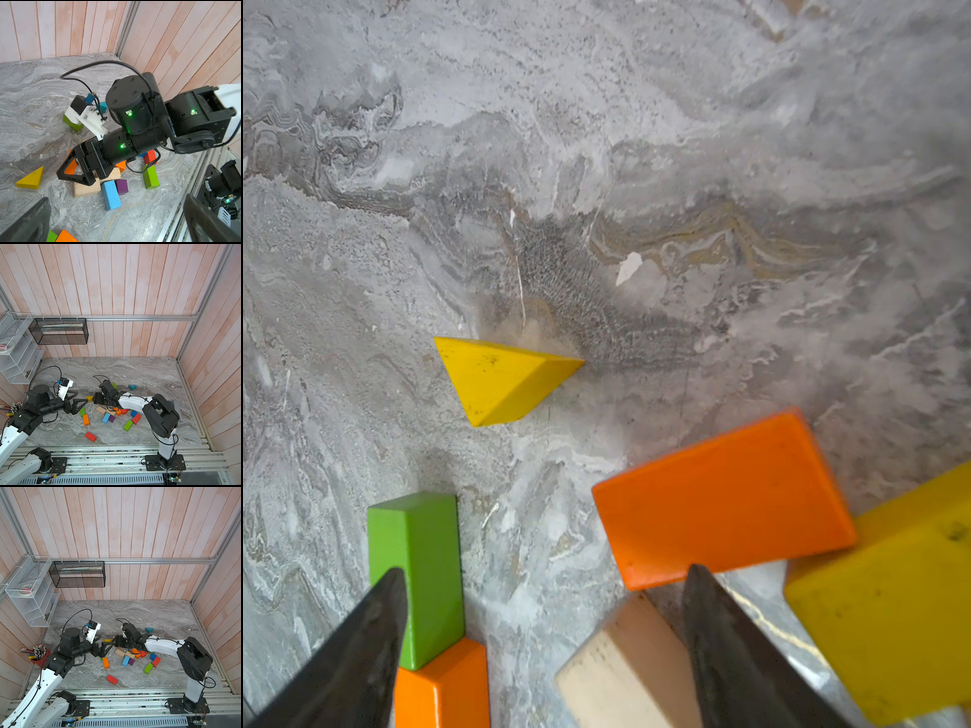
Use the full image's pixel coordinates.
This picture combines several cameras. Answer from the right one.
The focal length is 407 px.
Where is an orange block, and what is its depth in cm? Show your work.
Position in the image: (724, 498)
Endpoints: (612, 550), (832, 473)
Apparent span = √((832 − 612)² + (550 − 473)²) = 233 px
Physical span ≈ 6.0 cm
Depth = focal length × physical span / apparent span = 407 × 6.0 / 233 = 10.5 cm
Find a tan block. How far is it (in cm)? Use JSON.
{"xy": [619, 668], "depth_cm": 11.9}
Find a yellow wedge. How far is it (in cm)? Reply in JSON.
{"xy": [503, 378], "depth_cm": 14.5}
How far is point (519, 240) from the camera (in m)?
0.181
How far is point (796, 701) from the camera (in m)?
0.060
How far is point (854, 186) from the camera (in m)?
0.114
